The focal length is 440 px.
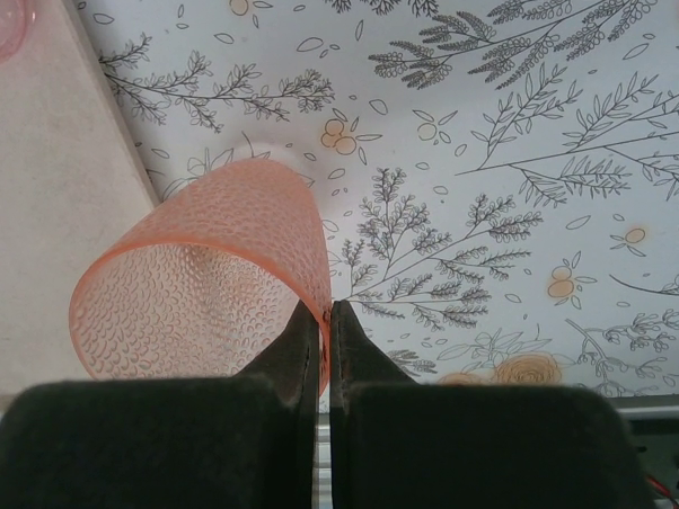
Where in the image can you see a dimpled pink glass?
(197, 287)

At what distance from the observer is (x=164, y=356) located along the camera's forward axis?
0.487ft

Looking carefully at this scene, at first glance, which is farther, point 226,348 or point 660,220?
point 660,220

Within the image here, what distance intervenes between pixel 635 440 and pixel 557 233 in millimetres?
159

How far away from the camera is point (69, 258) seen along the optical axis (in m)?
0.24

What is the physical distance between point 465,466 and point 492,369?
0.26 m

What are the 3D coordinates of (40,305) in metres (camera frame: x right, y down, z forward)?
(-0.179, 0.031, 0.262)

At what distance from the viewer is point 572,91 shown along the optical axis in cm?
18.5

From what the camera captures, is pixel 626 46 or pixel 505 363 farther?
pixel 505 363

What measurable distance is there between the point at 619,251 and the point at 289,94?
0.584 ft

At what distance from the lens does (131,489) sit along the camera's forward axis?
3.0 cm

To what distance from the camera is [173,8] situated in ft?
0.59

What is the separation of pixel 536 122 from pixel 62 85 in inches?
8.25

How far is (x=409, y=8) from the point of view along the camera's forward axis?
173mm

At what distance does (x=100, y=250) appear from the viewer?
0.24 m

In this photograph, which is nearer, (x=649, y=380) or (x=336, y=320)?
(x=336, y=320)

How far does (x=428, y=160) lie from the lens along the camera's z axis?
20.4 centimetres

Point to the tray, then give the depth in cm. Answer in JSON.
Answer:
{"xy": [38, 207], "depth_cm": 22.7}

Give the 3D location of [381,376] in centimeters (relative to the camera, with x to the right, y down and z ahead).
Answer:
(0.8, 2.3, 8.3)
